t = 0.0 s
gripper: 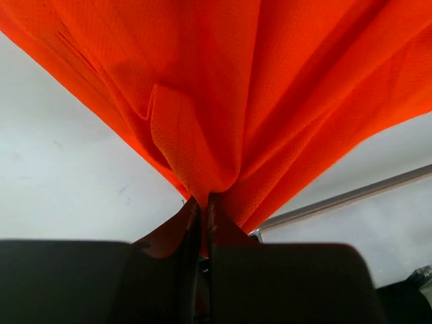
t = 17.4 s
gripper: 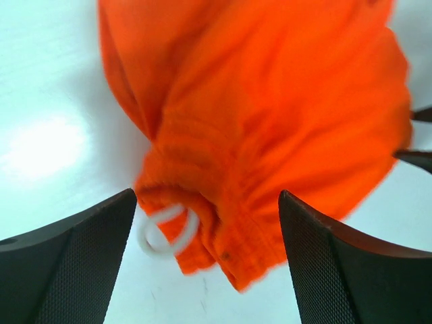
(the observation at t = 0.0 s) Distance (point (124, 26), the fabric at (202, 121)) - 6 cm
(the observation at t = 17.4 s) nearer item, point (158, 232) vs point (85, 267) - Point (85, 267)
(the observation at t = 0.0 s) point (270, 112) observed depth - 17 cm
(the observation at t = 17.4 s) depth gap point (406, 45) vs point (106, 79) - 8 cm
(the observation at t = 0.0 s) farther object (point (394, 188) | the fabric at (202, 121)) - Point (394, 188)
